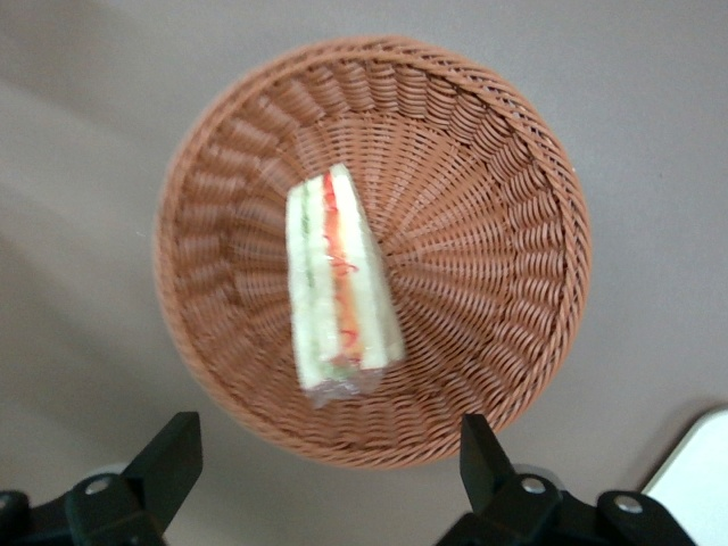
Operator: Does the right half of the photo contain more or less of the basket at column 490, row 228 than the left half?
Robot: more
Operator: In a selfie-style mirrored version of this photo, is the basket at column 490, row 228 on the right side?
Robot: no
